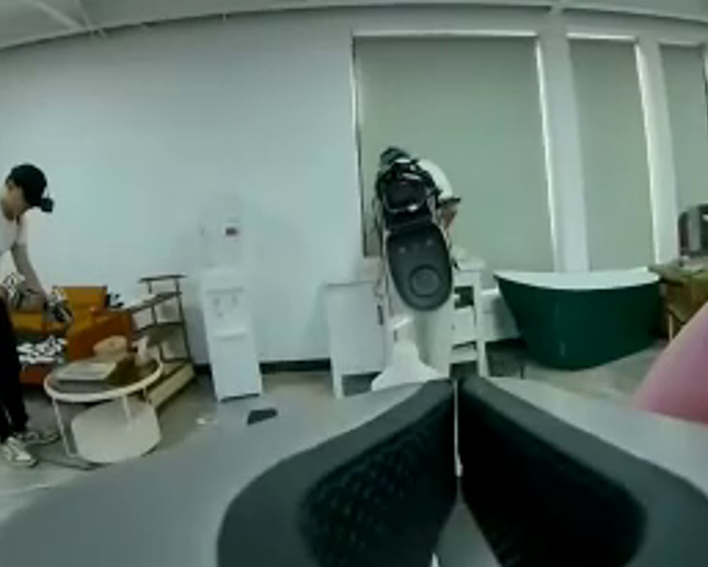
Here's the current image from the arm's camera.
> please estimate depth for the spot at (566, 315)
2.41 m
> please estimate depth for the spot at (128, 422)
2.06 m
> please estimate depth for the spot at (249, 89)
2.88 m
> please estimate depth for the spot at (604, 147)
2.91 m
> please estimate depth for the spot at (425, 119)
2.95 m
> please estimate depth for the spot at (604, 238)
3.07 m
